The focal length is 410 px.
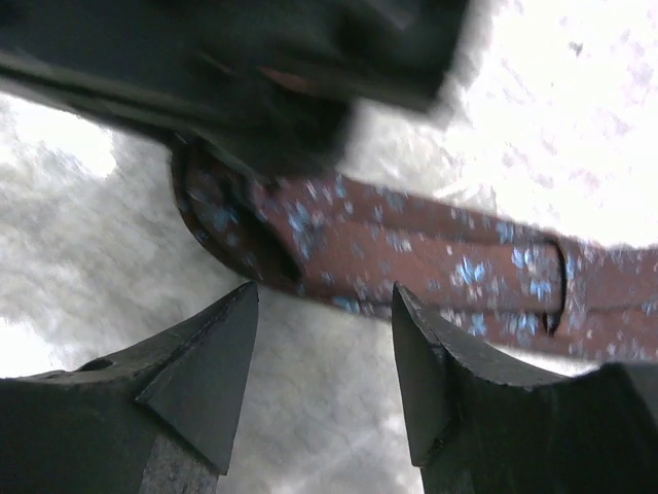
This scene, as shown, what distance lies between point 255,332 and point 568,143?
0.719 feet

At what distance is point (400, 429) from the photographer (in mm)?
166

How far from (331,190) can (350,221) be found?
15 millimetres

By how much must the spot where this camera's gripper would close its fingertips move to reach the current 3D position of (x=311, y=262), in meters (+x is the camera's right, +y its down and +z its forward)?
(-0.005, -0.012, 0.008)

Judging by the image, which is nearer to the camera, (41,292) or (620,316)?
(41,292)

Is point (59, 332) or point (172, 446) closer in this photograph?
point (172, 446)

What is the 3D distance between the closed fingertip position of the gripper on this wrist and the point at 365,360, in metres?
0.038

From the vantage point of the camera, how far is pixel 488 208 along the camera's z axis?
21.0cm

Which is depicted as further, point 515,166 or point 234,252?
point 515,166

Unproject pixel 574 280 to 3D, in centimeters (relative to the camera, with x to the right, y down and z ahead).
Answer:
(12.1, 1.8, 20.4)

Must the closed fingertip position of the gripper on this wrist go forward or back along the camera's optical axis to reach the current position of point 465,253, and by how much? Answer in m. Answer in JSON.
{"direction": "forward", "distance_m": 0.036}

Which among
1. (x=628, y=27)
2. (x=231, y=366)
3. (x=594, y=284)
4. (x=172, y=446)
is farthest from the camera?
(x=628, y=27)

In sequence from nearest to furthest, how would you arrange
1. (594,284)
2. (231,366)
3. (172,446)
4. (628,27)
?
(172,446)
(231,366)
(594,284)
(628,27)

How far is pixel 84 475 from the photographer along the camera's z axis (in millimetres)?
56

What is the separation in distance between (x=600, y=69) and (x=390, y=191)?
21.0 centimetres

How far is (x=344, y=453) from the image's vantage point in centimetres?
15.5

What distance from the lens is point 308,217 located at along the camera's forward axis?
155mm

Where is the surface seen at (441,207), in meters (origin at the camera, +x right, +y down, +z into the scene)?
(0.050, -0.018, 0.192)

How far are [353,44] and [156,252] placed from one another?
12.8cm

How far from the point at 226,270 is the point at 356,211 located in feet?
0.191

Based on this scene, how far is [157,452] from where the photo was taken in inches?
2.80

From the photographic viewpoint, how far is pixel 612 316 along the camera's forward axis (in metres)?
0.216

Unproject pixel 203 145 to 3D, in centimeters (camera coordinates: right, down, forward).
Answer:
(-3.3, -2.4, 9.9)

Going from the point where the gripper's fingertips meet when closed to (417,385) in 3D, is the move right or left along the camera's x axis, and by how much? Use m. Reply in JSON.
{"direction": "right", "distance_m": 0.026}

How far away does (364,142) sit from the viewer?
18.7 centimetres

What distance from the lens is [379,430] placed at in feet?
0.534

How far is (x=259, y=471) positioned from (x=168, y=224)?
0.094m
